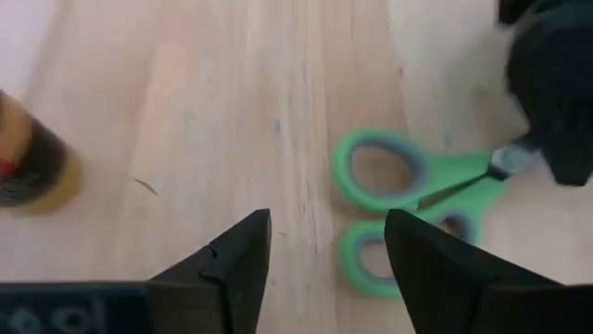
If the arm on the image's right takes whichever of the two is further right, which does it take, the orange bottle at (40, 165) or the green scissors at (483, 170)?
the green scissors
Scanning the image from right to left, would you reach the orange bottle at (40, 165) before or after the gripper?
after
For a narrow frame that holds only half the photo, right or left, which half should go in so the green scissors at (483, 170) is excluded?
left
